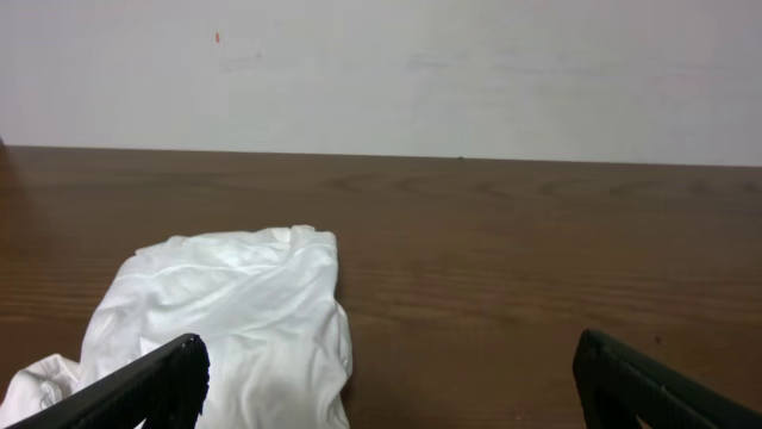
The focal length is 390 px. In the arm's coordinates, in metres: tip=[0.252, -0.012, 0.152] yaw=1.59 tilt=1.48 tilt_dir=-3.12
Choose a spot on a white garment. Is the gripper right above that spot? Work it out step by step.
White garment: pixel (229, 286)
Going straight down, the gripper lands: below the image
Gap right in the image ≈ -0.104 m
Gap up in the image ≈ 0.148 m
Image right, in the arm's axes = (cos(yaw), sin(yaw)) = (cos(1.59), sin(1.59)) = (-0.019, 1.000)
Image up, in the arm's axes = (-sin(yaw), cos(yaw)) = (-1.000, -0.019)
Move = gap right · image right + gap up · image up = -0.104 · (-0.019, 1.000) + 0.148 · (-1.000, -0.019) = (-0.146, -0.107) m
New position = tip + move = (0.252, -0.012) + (-0.146, -0.107) = (0.106, -0.119) m
Distance to move = √((-0.146)² + (-0.107)²) = 0.181 m
Lined up (within 0.02 m)? 0.181 ≥ 0.02, so no
